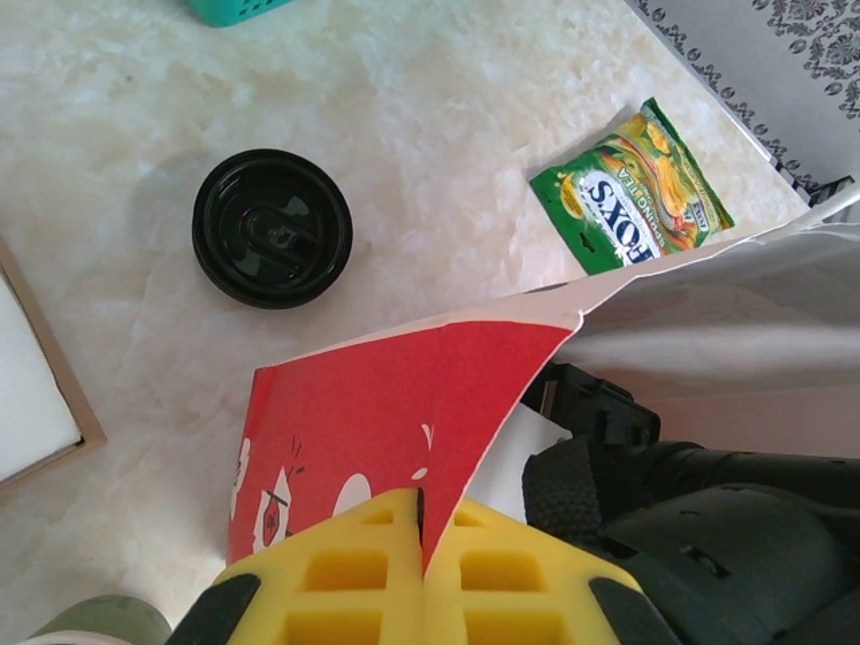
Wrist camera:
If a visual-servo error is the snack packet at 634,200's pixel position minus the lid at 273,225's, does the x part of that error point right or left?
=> right
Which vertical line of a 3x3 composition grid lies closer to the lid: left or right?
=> left
